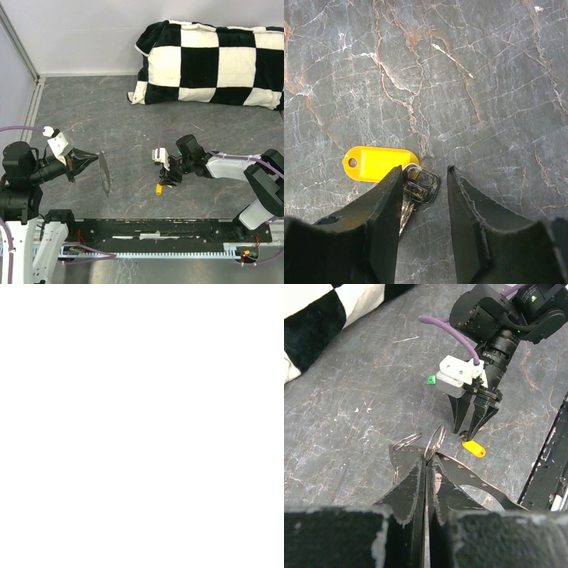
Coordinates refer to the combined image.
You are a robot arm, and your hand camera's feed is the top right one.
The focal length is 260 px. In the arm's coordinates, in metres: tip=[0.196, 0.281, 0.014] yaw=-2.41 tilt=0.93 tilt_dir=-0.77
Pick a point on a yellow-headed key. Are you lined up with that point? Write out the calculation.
Yellow-headed key: at (379, 163)
Going straight down, the gripper lands at: (425, 170)
Error right in the picture: about -0.029 m
Error up in the picture: about 0.004 m
Picture right, in the arm's axes = (cos(yaw), sin(yaw)) = (cos(-2.41), sin(-2.41)) = (-0.744, -0.668)
Picture up, in the arm's axes = (-sin(yaw), cos(yaw)) = (0.668, -0.744)
Move = error right * picture right + error up * picture up = -0.029 * (-0.744, -0.668) + 0.004 * (0.668, -0.744) = (0.024, 0.016) m
Target = tip + move = (0.196, 0.281) + (0.024, 0.016) = (0.220, 0.297) m
Length of the move = sqrt(0.024^2 + 0.016^2) = 0.029 m
Lined up (within 0.02 m)? 0.029 >= 0.02, so no
